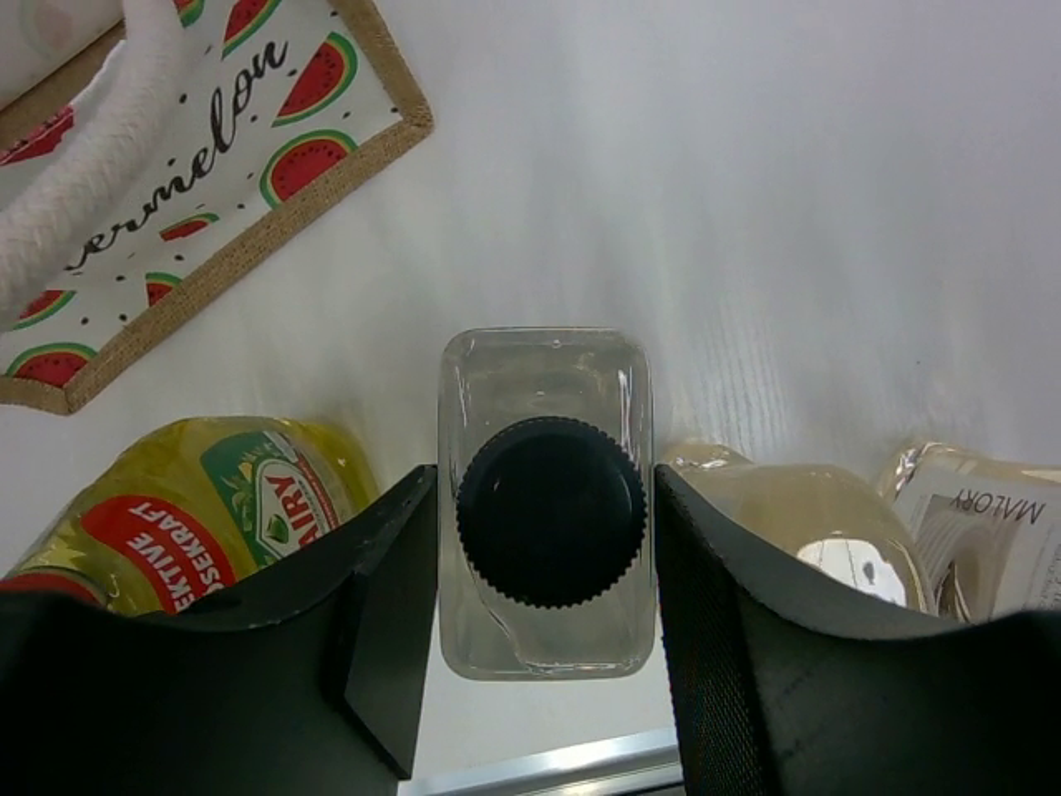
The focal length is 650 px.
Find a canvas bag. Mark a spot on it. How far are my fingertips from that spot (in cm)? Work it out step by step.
Where the fingertips would meet: pixel (543, 482), depth ≈ 14.9 cm
Canvas bag: pixel (292, 98), depth ≈ 25.1 cm
Ahead = object depth − fingertip depth = 25.1 − 14.9 = 10.2 cm
Right of the fingertips ≈ -9.7 cm
Down from the fingertips ≈ -13.7 cm
Distance = √(ahead² + right² + down²) = √(10.2² + (-9.7)² + (-13.7)²) = 19.6 cm
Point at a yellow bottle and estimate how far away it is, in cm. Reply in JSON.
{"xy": [211, 498], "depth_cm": 17.4}
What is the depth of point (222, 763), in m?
0.048
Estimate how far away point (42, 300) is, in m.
0.255
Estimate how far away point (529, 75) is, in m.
0.311
